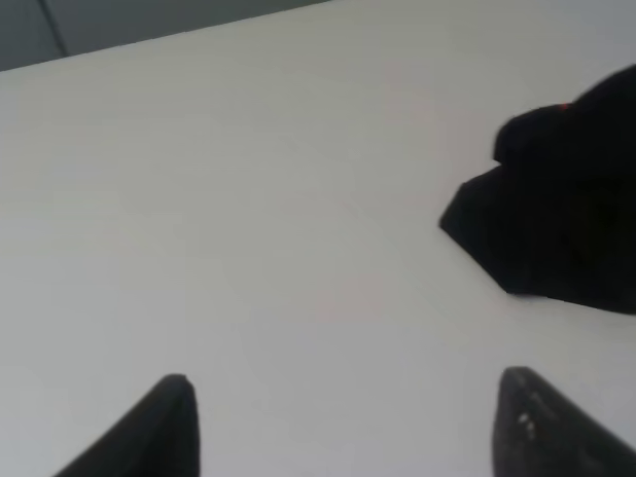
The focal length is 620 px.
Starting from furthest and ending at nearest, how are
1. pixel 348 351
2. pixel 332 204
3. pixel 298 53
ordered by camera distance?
pixel 298 53 → pixel 332 204 → pixel 348 351

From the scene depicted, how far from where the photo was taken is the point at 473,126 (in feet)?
1.811

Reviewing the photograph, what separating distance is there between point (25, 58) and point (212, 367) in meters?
0.499

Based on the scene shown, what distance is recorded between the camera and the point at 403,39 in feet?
2.086

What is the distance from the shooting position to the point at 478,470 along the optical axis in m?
0.363

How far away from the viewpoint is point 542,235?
0.422 metres

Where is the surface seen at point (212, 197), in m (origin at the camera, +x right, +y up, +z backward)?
(-0.084, 0.033, -0.501)

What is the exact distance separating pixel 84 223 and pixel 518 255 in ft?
1.056

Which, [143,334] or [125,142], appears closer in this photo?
[143,334]

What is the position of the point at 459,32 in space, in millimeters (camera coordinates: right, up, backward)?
(144, 210, -644)

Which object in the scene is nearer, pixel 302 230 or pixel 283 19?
pixel 302 230

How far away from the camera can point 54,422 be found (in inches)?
15.19

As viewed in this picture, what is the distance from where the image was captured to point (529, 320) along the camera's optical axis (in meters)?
0.428

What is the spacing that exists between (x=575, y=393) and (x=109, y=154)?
40.1cm

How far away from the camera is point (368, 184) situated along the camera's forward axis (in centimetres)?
50.9

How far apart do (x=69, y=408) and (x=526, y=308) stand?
30.5 cm

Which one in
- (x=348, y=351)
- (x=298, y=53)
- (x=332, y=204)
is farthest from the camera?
(x=298, y=53)

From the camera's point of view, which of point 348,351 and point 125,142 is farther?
point 125,142

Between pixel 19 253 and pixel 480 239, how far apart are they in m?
0.338

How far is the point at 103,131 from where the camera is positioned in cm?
55.2

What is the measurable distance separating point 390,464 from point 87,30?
1.967 ft

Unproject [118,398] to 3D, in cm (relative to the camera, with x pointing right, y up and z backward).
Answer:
(-12.5, -10.0, -39.5)

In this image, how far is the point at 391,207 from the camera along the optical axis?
1.619 ft
